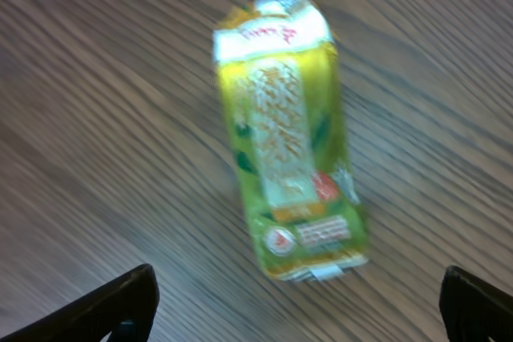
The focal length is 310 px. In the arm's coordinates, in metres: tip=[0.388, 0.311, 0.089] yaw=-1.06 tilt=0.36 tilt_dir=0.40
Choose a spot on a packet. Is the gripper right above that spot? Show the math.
Packet: at (275, 56)
Where the gripper would land: (292, 235)
Gap right in the image ≈ -0.008 m
Gap up in the image ≈ 0.086 m
Image right, in the arm's axes = (cos(yaw), sin(yaw)) = (cos(-1.06), sin(-1.06)) = (0.489, -0.872)
Image up, in the arm's axes = (-sin(yaw), cos(yaw)) = (0.872, 0.489)
Move = gap right * image right + gap up * image up = -0.008 * (0.489, -0.872) + 0.086 * (0.872, 0.489) = (0.071, 0.049) m
Goal = tip + move = (0.388, 0.311) + (0.071, 0.049) = (0.459, 0.360) m
Length of the move = sqrt(0.071^2 + 0.049^2) = 0.086 m
Lined up (within 0.02 m)? 0.086 >= 0.02, so no
